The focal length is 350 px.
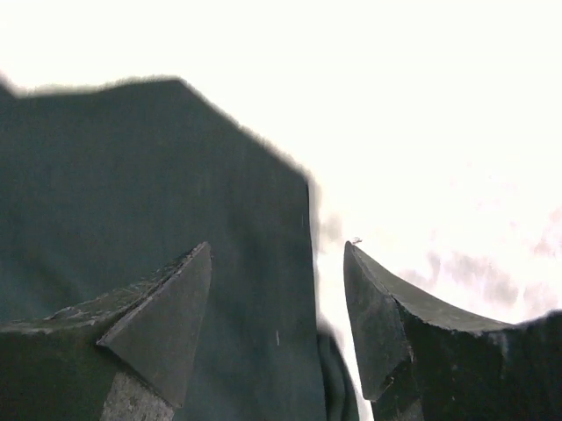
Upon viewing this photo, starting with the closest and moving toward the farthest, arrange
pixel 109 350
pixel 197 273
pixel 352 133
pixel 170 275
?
pixel 109 350 → pixel 170 275 → pixel 197 273 → pixel 352 133

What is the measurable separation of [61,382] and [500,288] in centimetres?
21.1

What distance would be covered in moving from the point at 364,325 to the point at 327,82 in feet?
0.42

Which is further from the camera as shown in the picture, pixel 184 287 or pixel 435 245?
pixel 435 245

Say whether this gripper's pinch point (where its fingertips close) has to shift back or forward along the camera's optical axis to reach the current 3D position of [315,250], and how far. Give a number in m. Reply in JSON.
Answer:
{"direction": "forward", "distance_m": 0.054}

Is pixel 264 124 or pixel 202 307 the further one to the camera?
pixel 264 124

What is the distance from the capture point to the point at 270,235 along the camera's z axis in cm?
20.3

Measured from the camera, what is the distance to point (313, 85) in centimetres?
18.3

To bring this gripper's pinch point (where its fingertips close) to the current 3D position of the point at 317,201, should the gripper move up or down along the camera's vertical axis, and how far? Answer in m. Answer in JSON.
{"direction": "up", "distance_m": 0.023}

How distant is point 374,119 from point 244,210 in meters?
0.09

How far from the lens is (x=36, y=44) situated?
0.20m

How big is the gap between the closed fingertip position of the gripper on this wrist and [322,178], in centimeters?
6.2

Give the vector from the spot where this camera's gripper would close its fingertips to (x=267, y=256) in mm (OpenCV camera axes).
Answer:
(-7, 10, 56)

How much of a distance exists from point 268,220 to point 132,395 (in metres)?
0.13

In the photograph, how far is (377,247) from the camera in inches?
7.80

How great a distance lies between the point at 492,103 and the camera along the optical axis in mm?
174

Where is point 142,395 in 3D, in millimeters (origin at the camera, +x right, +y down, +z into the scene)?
(-34, 44, 81)

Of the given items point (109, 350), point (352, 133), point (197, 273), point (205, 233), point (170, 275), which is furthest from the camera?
point (205, 233)

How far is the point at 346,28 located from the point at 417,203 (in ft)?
0.33

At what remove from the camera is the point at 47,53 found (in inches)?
7.79

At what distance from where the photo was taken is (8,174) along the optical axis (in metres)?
0.21

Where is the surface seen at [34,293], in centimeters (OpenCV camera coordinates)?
(-17.1, 5.7, 23.1)

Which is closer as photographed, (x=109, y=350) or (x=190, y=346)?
(x=109, y=350)

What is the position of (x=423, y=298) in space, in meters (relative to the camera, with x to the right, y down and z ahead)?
(0.035, 0.023, 0.088)

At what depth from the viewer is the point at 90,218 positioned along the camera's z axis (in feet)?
0.70

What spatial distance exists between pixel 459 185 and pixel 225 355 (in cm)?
17.7

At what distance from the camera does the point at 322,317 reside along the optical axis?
212mm
